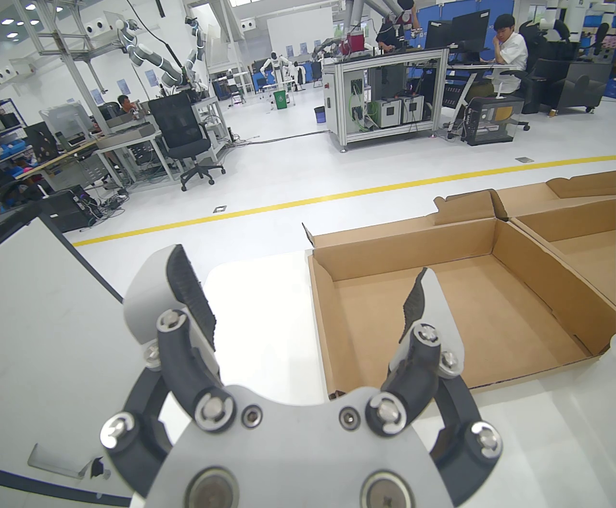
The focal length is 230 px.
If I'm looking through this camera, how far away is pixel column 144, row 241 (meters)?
2.10 metres.
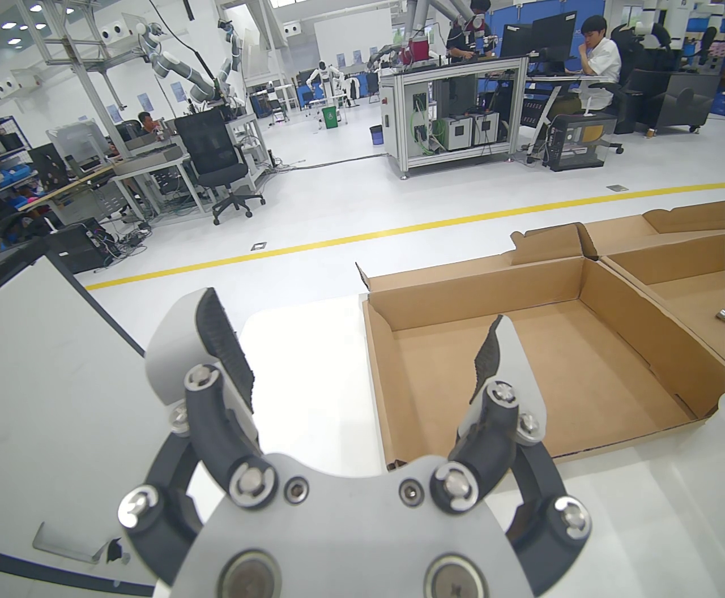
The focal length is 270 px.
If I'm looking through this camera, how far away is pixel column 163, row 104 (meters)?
3.99 metres.
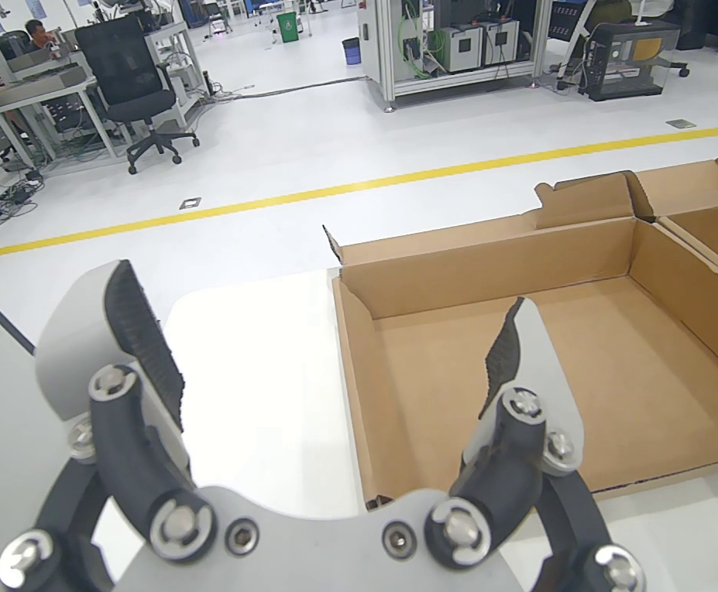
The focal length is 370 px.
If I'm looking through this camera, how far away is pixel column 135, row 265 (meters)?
1.77 metres.
